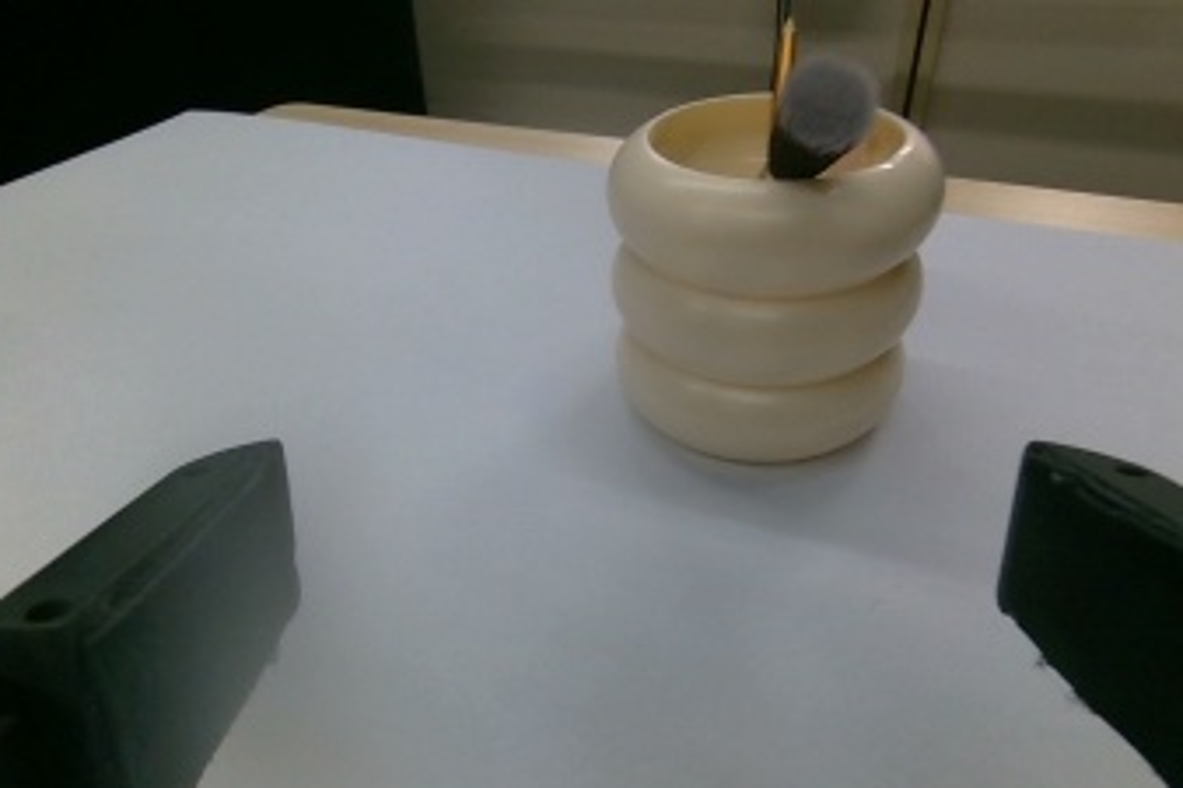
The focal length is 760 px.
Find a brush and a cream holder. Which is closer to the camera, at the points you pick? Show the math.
Brush: at (831, 96), depth ≈ 18.2 cm
Cream holder: at (768, 267), depth ≈ 21.0 cm
Depths: 18.2 < 21.0
Closer: brush
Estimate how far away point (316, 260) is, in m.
0.410
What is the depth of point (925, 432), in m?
0.269
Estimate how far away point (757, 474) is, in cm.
25.8
